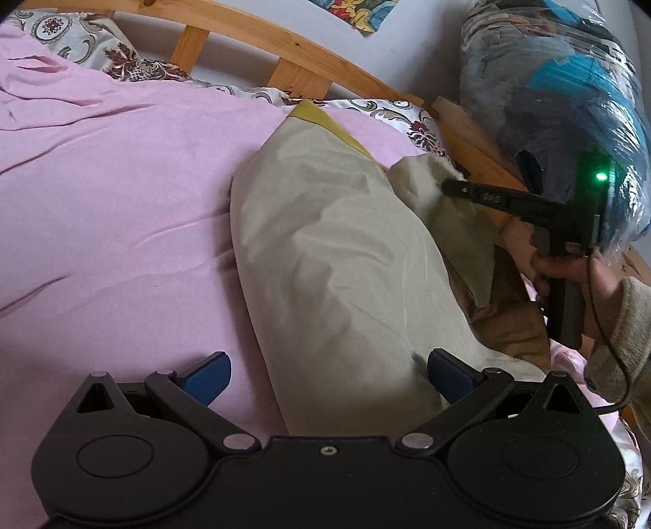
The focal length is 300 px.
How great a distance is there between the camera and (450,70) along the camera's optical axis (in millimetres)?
616

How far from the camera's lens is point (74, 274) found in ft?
0.37

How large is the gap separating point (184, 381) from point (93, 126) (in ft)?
0.79

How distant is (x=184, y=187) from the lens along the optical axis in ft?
0.66

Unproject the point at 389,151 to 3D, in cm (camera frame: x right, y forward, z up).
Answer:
(9.0, 40.9, 18.8)

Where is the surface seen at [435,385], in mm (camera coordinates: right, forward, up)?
(48, 124, -47)

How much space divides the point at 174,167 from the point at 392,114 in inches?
16.23

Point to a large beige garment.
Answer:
(342,261)

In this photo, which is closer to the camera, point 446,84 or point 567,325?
point 567,325

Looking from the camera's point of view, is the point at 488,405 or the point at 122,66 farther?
the point at 122,66

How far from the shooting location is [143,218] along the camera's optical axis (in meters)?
0.16

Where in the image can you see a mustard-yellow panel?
(322,118)

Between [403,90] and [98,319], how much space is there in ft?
2.54

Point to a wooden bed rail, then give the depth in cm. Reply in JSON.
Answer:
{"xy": [285, 49], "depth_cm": 42.6}

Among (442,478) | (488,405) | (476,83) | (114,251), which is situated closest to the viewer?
(442,478)

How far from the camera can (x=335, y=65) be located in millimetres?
478

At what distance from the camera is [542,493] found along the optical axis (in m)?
0.04

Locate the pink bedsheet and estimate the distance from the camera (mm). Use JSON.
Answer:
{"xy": [114, 195], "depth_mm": 155}

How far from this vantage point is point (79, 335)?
102mm

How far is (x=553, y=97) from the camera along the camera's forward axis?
307mm

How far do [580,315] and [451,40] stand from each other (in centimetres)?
73.6
